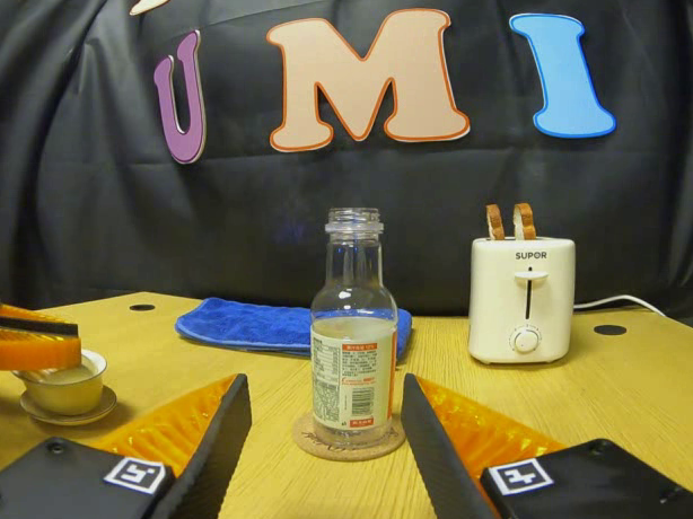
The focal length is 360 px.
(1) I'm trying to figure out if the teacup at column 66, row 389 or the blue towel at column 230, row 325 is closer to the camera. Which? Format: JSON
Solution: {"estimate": "teacup"}
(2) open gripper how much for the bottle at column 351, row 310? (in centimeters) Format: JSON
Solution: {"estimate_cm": 5.4}
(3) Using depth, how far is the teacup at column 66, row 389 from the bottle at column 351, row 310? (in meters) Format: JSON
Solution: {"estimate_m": 0.236}
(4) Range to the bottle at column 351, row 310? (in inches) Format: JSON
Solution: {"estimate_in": 8.8}
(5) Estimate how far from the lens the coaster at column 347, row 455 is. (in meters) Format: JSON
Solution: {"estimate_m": 0.212}
